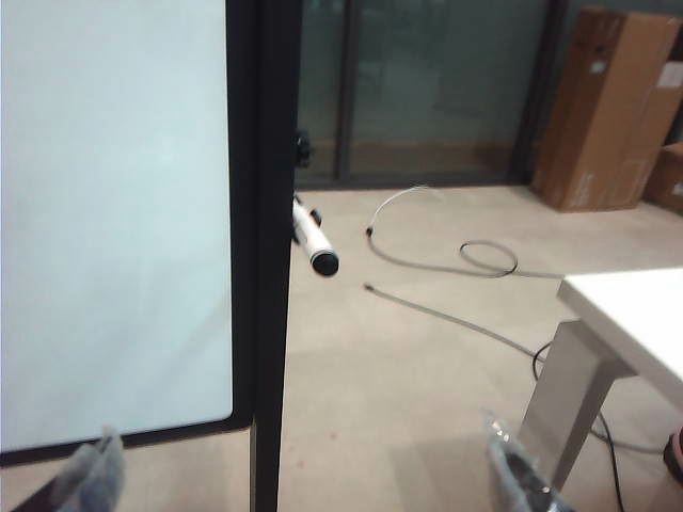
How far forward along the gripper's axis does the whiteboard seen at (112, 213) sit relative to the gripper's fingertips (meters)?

0.181

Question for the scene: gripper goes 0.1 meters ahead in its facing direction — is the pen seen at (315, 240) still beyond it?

yes

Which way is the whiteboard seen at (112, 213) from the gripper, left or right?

left

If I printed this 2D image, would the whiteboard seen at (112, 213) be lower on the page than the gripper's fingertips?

no

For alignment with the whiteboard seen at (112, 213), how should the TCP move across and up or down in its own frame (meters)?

0.127 left, 0.042 down

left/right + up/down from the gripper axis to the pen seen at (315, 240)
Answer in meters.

0.013 left, 0.056 down

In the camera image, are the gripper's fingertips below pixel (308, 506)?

no

